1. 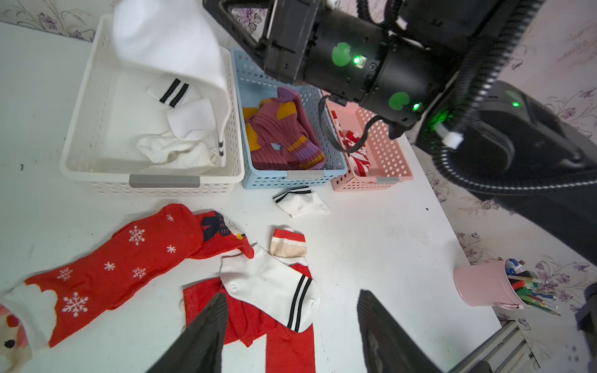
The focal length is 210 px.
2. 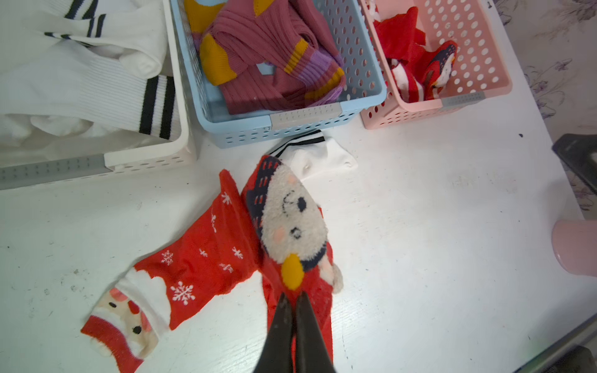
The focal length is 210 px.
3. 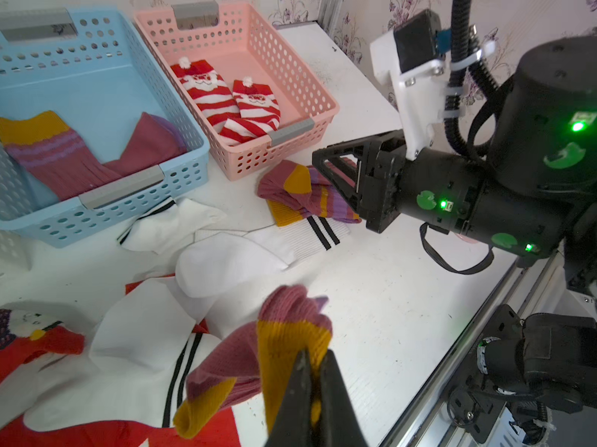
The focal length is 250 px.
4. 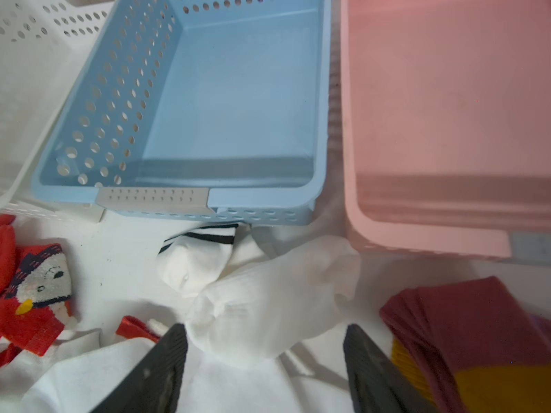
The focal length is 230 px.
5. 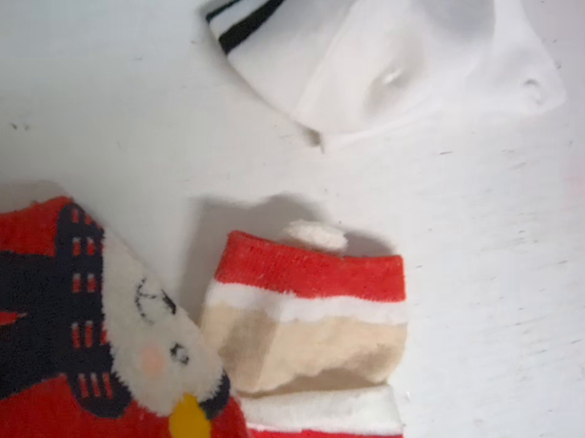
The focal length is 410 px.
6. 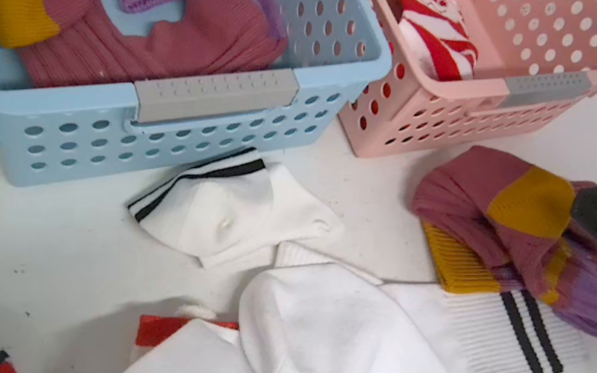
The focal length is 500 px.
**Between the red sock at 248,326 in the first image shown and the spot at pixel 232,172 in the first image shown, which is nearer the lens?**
red sock at 248,326 in the first image shown

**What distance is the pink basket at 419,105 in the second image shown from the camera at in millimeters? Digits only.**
254

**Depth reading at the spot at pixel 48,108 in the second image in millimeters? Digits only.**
181

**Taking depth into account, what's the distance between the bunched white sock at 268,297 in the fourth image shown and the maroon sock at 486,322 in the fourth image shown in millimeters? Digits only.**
117

